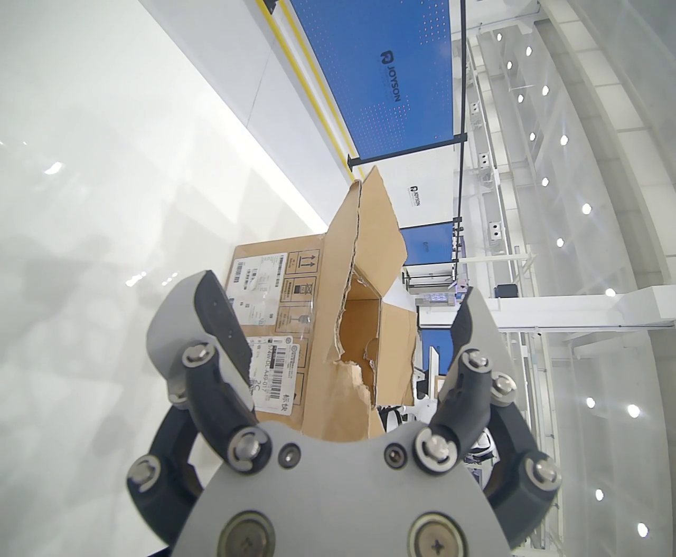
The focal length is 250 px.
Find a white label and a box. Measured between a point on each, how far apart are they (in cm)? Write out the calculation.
White label: at (254, 287), depth ~ 34.2 cm
Box: at (331, 348), depth ~ 18.5 cm
Difference across the image ~ 12.1 cm
Depth difference = 34.2 - 18.5 = 15.7 cm
Straight-line distance = sqrt(difference across the image**2 + depth difference**2) = sqrt(12.1**2 + 15.7**2) = 19.8 cm
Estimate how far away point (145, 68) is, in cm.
27.2
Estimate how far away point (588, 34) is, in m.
5.881
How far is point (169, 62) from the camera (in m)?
0.299
